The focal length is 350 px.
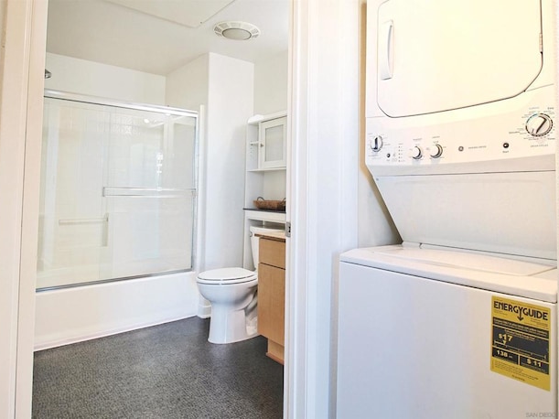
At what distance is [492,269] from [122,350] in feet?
7.57

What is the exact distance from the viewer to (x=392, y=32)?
1.21 meters

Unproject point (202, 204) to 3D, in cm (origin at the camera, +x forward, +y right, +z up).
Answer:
(323, -71, 5)

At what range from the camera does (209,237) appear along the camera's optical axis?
10.5ft

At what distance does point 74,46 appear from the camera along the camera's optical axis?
3134 millimetres

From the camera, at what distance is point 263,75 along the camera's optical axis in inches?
131

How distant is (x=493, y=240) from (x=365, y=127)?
0.59 m

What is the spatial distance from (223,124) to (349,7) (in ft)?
6.83

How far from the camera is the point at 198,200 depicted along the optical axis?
324 centimetres

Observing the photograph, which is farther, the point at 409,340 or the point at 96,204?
the point at 96,204

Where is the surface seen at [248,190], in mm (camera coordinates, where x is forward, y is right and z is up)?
(3345, -298, 179)

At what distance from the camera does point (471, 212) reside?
1144 mm

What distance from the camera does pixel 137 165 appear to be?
3211 millimetres

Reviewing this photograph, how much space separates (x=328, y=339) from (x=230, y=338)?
138cm

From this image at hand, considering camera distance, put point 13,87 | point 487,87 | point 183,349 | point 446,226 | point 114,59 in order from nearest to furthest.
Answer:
point 13,87, point 487,87, point 446,226, point 183,349, point 114,59

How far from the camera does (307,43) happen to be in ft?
4.15

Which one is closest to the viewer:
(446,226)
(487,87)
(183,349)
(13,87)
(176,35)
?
(13,87)

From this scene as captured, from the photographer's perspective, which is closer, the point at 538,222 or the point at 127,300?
the point at 538,222

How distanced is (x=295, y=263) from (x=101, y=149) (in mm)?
2498

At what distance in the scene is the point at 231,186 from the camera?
3341 millimetres

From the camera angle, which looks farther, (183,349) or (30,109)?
(183,349)

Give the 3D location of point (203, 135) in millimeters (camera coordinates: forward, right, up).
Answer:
(3233, -702, 681)

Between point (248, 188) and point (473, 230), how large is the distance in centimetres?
239
